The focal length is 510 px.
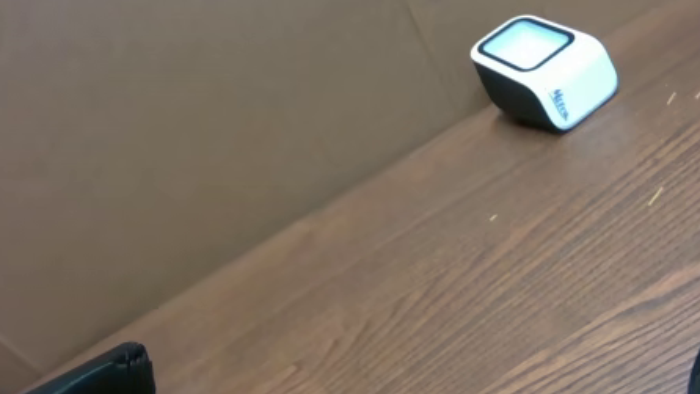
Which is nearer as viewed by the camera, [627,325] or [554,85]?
[627,325]

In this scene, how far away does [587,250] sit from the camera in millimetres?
335

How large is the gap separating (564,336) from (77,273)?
0.587m

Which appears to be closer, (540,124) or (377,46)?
(540,124)

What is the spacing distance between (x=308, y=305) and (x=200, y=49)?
301 mm

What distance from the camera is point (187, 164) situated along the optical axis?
0.620m

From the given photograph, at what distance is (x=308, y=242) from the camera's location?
587mm

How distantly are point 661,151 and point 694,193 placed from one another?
0.214 feet

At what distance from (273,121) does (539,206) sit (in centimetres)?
33.1

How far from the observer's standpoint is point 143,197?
63.0 centimetres

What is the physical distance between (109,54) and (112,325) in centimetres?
34.5

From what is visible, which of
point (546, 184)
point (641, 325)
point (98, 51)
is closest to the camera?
point (641, 325)

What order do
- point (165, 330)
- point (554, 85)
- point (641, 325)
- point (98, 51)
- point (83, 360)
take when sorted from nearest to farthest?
point (641, 325)
point (554, 85)
point (98, 51)
point (165, 330)
point (83, 360)

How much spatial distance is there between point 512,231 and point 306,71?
0.313 metres

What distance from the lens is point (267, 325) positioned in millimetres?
489

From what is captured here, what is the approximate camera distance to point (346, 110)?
61.2cm

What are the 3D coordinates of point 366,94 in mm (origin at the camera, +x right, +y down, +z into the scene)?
(21, -121, 606)

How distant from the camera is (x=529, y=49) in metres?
0.487

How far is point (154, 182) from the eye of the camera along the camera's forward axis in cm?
62.5

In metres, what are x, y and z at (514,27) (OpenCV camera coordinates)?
(0.174, -0.180, 0.520)

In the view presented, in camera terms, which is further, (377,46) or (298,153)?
(298,153)

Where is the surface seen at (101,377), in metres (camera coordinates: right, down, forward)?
(-0.039, 0.028, 0.085)

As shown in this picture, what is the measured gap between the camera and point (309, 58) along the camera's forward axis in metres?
0.584
